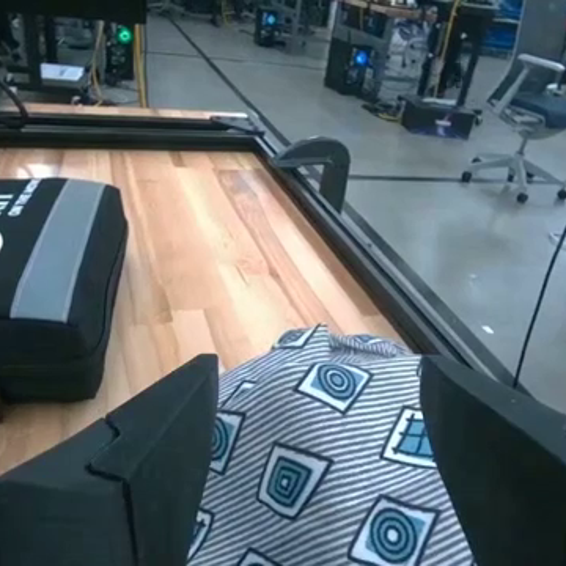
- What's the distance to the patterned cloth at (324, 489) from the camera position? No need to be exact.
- 5 in
